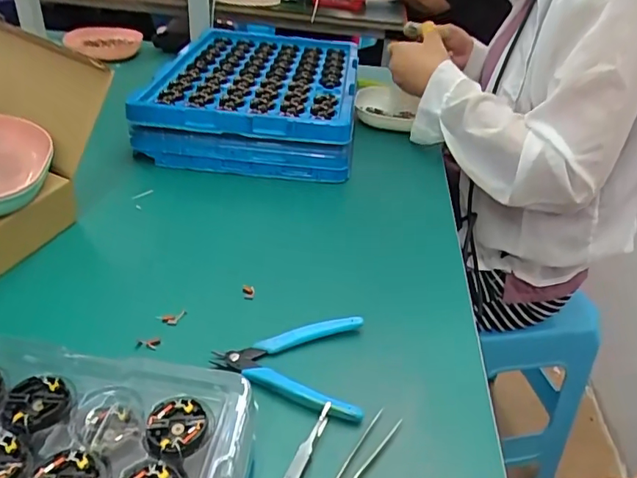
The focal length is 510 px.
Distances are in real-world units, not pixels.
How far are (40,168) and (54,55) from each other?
12.5 cm

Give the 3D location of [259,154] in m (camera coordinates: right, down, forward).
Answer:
(-0.072, -0.103, 0.620)

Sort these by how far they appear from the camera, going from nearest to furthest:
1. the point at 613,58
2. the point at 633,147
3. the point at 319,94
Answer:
1. the point at 613,58
2. the point at 633,147
3. the point at 319,94

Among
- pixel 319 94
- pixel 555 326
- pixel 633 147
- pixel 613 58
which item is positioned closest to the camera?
pixel 613 58

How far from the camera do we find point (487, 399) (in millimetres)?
910

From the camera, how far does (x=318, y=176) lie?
619 mm

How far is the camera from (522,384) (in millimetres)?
1331

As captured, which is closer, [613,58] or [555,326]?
[613,58]

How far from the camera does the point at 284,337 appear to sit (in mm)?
400

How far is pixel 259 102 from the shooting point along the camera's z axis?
2.174 feet

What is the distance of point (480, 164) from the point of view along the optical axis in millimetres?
628

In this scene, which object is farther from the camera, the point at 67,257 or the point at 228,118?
the point at 228,118

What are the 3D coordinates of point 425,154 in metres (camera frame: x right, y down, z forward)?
(0.155, -0.122, 0.737)

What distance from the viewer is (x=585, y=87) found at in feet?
1.736

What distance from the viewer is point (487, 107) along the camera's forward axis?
609 millimetres

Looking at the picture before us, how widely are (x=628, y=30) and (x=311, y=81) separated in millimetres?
395

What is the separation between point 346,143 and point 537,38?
0.244 metres

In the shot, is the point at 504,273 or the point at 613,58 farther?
the point at 504,273

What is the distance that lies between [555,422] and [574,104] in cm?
64.2

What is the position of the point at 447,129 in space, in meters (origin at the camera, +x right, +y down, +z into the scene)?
(0.161, -0.136, 0.633)

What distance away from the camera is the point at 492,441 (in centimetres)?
92.7

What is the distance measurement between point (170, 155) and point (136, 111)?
0.065 meters
